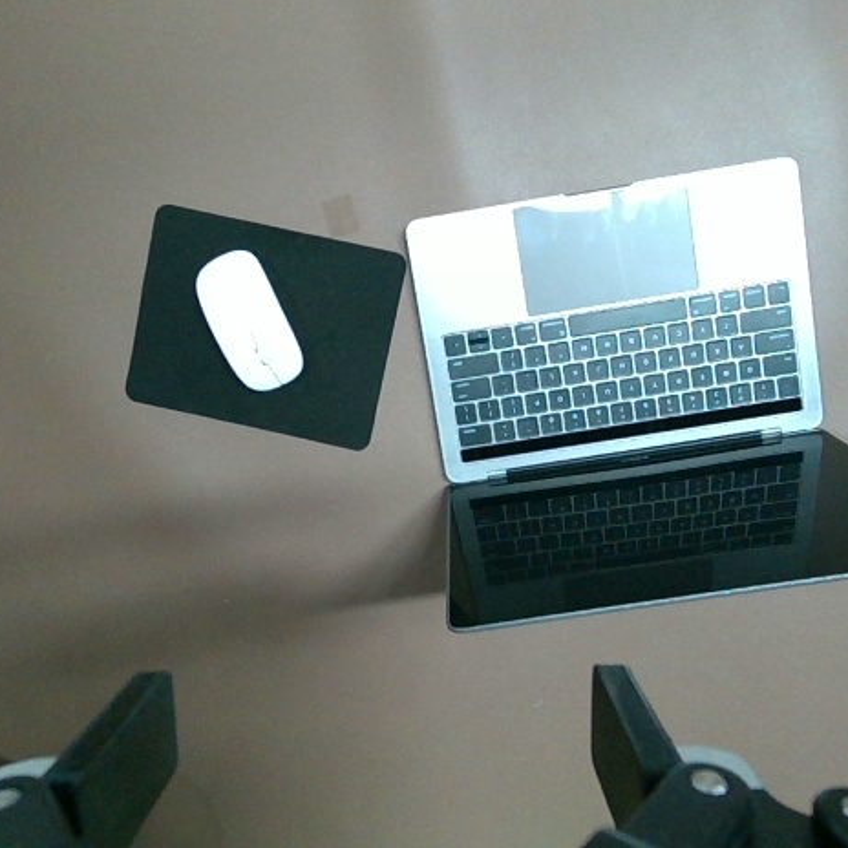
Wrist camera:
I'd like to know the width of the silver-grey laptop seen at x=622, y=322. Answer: 20.9cm
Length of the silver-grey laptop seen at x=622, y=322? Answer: 30.2cm
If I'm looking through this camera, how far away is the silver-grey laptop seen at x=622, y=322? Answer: 55.3cm
